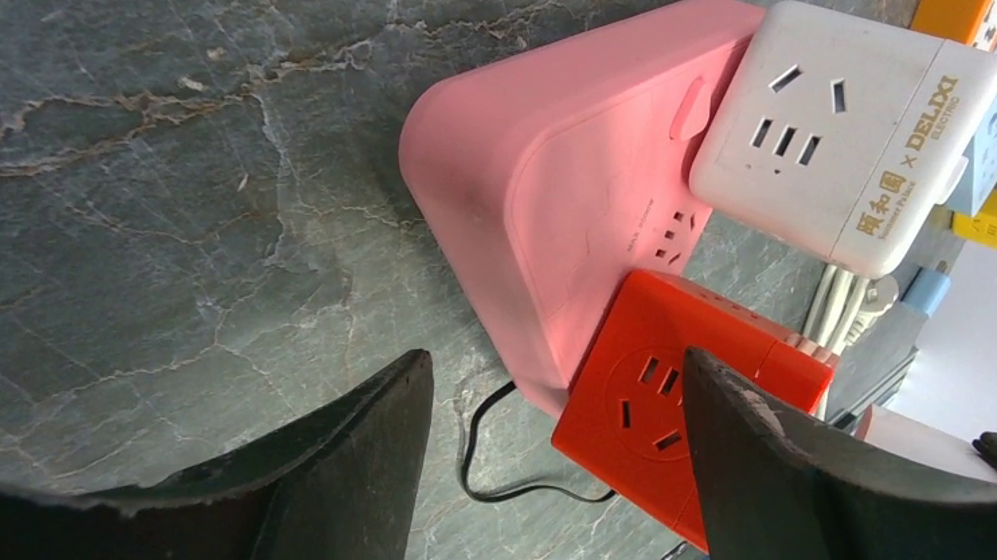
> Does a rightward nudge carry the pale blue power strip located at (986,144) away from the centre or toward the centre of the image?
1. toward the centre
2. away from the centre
2.
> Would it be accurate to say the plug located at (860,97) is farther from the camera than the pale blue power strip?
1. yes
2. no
2.
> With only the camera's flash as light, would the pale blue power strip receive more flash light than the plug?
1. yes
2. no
2.
